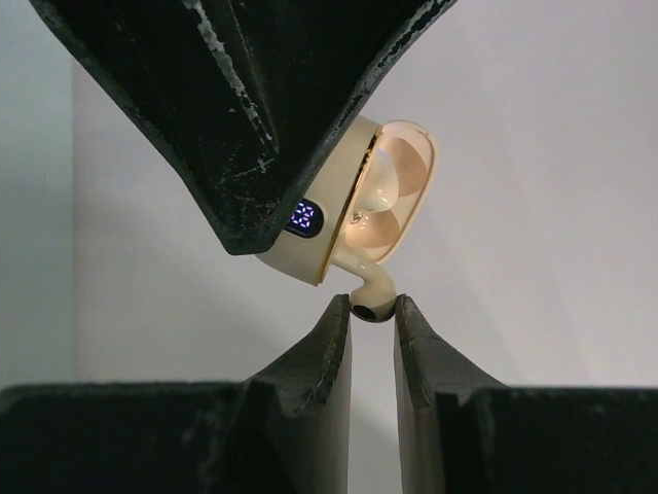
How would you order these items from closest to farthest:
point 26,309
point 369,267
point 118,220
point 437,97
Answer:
point 369,267, point 26,309, point 437,97, point 118,220

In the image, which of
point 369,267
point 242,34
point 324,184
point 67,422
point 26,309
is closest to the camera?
point 67,422

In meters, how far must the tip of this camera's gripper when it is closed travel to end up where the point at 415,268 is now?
0.47

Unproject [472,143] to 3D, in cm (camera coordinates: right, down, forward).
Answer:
(20.1, -14.4, 60.0)

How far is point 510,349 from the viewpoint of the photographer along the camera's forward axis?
60.9 cm

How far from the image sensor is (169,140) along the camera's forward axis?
98 mm

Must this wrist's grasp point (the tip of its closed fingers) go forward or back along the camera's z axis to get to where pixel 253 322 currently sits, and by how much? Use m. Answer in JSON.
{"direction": "forward", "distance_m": 0.497}

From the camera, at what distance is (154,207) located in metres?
0.64

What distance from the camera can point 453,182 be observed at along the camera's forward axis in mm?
603

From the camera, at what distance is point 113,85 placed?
0.09 metres

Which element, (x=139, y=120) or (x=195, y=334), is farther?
(x=195, y=334)

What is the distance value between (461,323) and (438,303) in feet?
0.15

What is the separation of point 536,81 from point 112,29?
640 mm

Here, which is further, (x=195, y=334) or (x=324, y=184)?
(x=195, y=334)

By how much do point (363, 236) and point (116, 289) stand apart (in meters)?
0.59

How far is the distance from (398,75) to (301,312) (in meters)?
0.35

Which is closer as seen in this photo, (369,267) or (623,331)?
(369,267)

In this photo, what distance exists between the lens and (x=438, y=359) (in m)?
0.09

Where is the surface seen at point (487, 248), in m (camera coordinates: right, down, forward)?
(0.224, 0.002, 0.603)

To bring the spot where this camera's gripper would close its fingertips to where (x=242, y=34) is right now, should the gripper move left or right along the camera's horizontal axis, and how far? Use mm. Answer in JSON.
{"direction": "left", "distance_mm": 31}

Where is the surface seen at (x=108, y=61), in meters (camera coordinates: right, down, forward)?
(-0.038, -0.033, 0.082)

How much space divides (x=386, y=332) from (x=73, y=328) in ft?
1.40

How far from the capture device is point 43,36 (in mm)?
573

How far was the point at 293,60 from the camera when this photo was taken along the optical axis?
0.08m

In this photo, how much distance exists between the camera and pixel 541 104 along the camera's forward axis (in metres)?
0.59

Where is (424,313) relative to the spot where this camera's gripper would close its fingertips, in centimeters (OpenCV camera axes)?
(11.8, 7.5, 45.8)

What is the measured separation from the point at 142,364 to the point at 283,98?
0.65 metres
